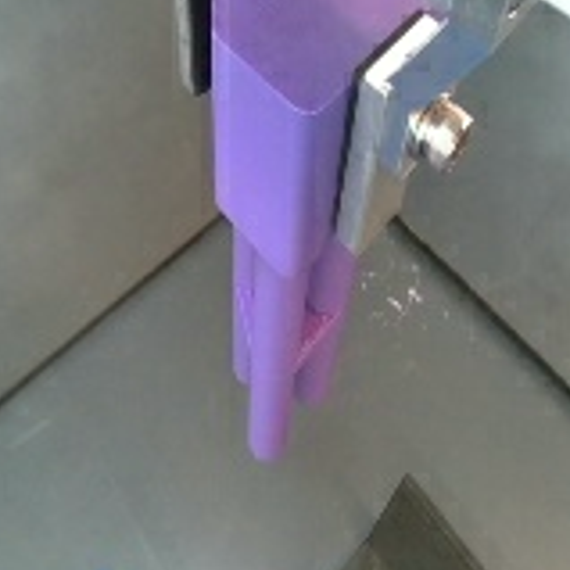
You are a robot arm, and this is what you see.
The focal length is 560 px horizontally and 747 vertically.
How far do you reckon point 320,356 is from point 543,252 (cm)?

Looks like 22.2 cm.

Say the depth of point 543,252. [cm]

Approximately 37.4 cm.

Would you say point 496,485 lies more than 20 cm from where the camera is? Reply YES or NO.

YES

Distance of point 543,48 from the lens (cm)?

Approximately 36.9 cm.

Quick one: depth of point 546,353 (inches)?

Looks like 14.7 in.

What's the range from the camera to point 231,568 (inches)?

It's about 13.1 in away.

